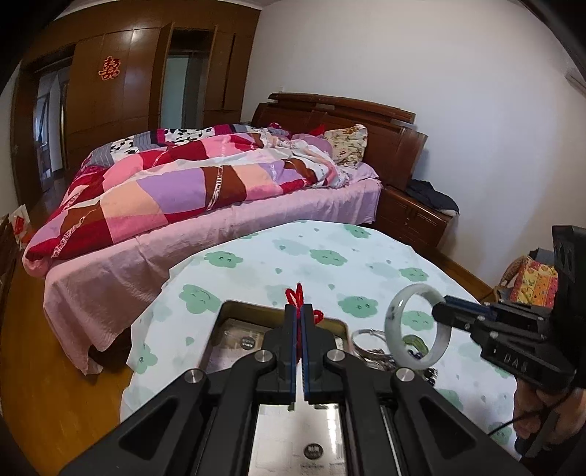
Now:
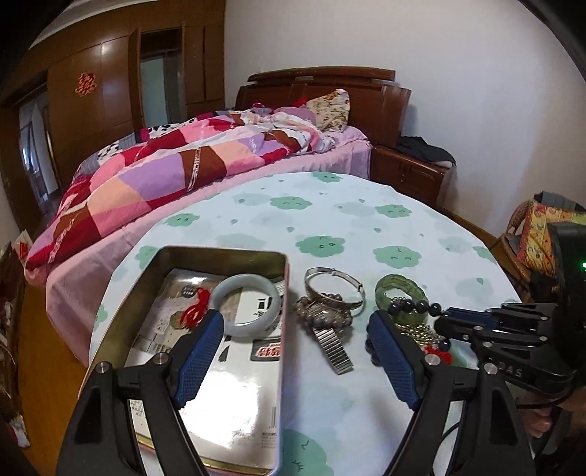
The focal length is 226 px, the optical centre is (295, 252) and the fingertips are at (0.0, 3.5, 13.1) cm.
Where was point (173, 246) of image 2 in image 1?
[237, 301]
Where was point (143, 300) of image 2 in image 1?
[208, 353]
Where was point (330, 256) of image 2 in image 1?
[367, 317]
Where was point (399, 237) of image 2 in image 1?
[419, 302]
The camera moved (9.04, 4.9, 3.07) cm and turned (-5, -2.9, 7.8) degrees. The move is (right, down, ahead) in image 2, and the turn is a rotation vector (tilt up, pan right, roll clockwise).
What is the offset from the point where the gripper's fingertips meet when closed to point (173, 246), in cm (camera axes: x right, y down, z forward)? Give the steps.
Match in image 1: (237, 301)
Lens distortion: too large to triangulate
Depth by eye: about 22.9 cm
Right of the camera: about -13.8 cm
Down from the camera: about -0.6 cm
From the fingertips = (right, down, depth) - fingertips = (-13.8, -0.6, 22.9) - (0.0, 3.5, 13.1) = (-13.8, -4.1, 9.8) cm
Is that point where the fingertips would close? no
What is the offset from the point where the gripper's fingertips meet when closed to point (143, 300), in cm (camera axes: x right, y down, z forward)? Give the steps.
Match in image 1: (208, 353)
Lens distortion: too large to triangulate
Depth by eye: about 19.3 cm
Right of the camera: about -15.8 cm
Down from the camera: about 5.1 cm
From the fingertips = (right, down, depth) - fingertips = (-15.8, 5.1, 19.3) - (0.0, 3.5, 13.1) = (-15.8, 1.6, 6.2) cm
Is that point where the fingertips would close? no
